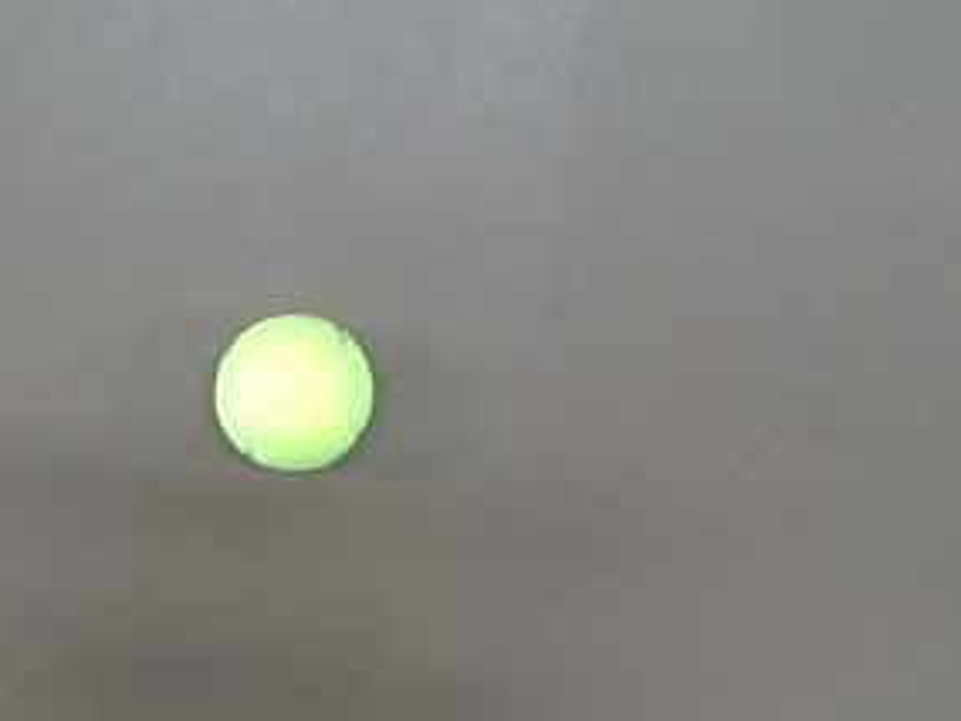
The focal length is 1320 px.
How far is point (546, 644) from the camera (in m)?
0.593
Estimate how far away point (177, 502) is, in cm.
57.9
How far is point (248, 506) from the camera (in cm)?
57.9
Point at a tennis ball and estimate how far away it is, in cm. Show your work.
Location: (299, 394)
Endpoints: (214, 392), (373, 392)
Span in the image = 373 - 214 = 159 px
Physical span ~ 6.4 cm
Depth = focal length * physical span / span in the image = 1320 * 6.4 / 159 = 53.1 cm
